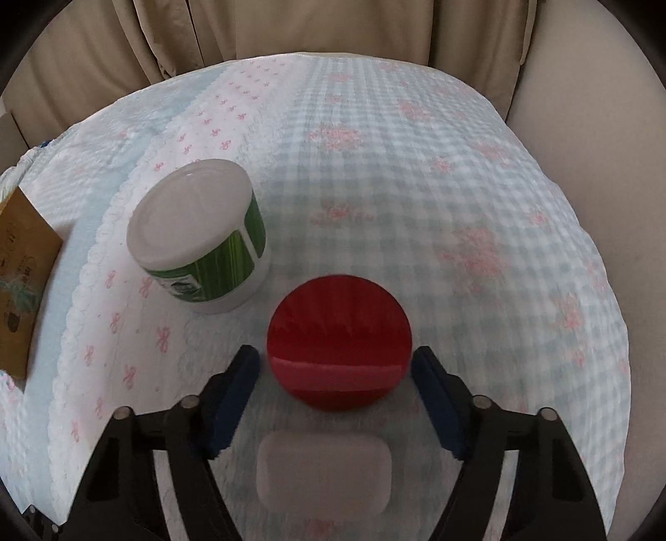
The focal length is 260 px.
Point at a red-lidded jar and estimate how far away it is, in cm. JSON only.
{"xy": [339, 341], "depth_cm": 8.9}
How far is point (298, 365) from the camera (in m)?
0.087
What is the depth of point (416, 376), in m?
0.103
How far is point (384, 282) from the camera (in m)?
0.135
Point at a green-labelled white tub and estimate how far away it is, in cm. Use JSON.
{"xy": [200, 249], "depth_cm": 9.1}
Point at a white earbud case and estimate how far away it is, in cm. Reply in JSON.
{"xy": [325, 475], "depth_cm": 8.2}
